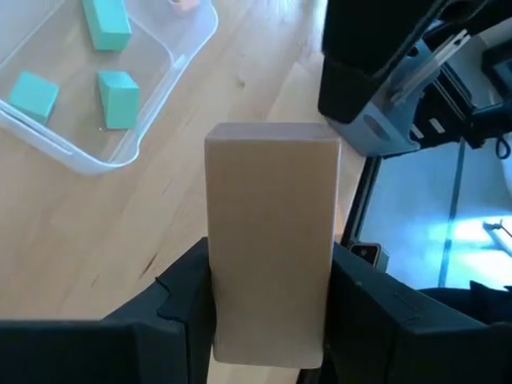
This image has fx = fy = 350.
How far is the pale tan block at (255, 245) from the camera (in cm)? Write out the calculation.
True size ≈ 3.0 cm
Edge pixels: (208, 245), (333, 245)
Size in pixels = 333 - 208 = 125 px
Depth = focal length · true size / size in pixels = 350 · 3.0 / 125 = 8.4 cm
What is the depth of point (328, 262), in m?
0.08
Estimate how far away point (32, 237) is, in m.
0.29
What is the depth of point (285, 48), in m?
0.50
